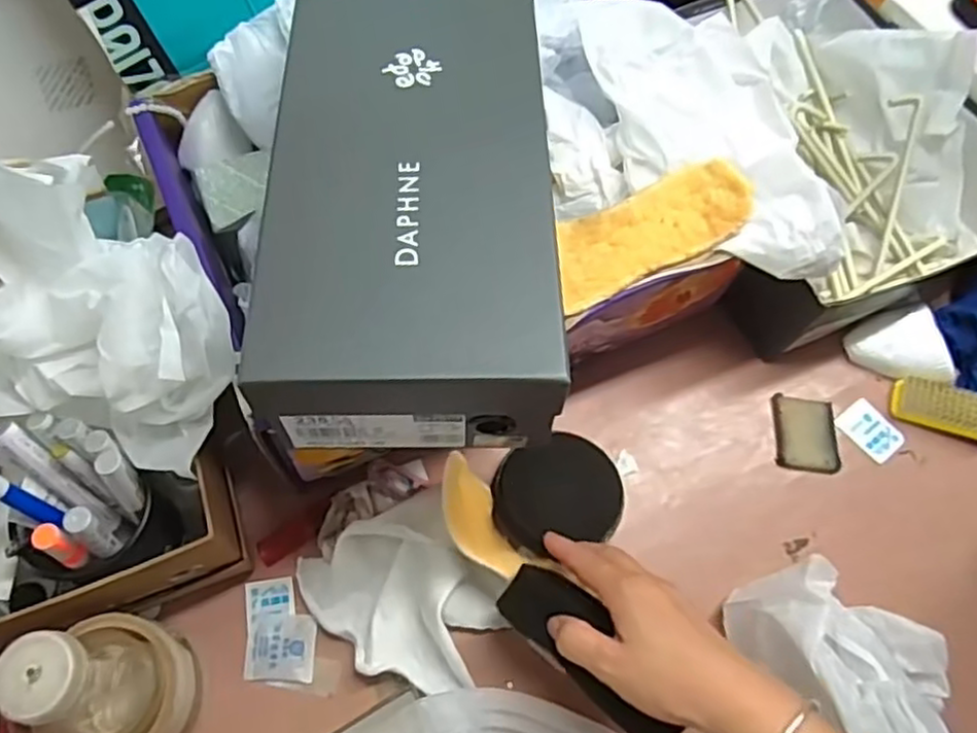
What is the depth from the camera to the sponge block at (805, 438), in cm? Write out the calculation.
Edges: (805, 399), (805, 471)
Real span across the view ≈ 5.9 cm
Span in the image = 471 - 399 = 72 px
Focal length ≈ 720 px
Depth = focal length × real span / span in the image = 720 × 5.9 / 72 = 59.0 cm
